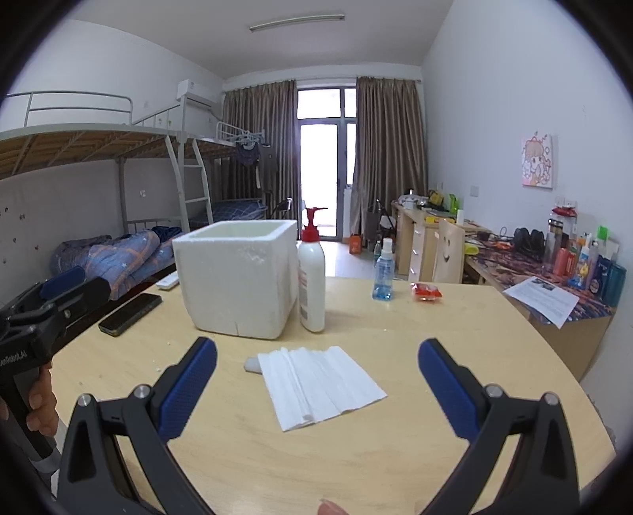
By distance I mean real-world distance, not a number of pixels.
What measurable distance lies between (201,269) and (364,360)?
0.904 ft

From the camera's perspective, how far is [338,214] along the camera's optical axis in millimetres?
3816

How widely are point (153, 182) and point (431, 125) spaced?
3798 mm

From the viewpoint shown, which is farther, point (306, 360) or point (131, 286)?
point (131, 286)

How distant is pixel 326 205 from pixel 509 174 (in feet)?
9.702

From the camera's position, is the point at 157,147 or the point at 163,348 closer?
the point at 163,348

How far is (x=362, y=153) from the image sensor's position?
10.754ft

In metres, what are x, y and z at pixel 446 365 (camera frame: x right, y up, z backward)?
(0.049, -0.037, -0.078)

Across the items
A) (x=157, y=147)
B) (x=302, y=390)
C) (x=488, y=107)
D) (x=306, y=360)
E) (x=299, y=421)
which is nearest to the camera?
(x=299, y=421)

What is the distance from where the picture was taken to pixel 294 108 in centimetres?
322.3

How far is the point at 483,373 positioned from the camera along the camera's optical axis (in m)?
0.270

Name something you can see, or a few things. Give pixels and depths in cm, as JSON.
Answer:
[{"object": "blue spray bottle", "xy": [383, 273], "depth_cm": 48.5}, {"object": "wooden table", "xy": [455, 329], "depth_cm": 38.3}, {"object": "white pump bottle", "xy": [311, 277], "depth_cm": 36.0}, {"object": "red packet", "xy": [426, 292], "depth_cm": 47.9}, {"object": "white foam box", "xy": [237, 275], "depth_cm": 33.4}, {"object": "folded white soft sheet", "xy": [321, 386], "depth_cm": 27.0}]

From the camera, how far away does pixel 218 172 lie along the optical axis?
3.709 metres

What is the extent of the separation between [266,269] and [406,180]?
11.635ft

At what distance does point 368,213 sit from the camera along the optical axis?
329.9 centimetres

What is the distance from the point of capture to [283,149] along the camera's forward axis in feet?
11.342

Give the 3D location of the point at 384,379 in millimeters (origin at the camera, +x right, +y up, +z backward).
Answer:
(88, -143, -287)

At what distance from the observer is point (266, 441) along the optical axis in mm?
199
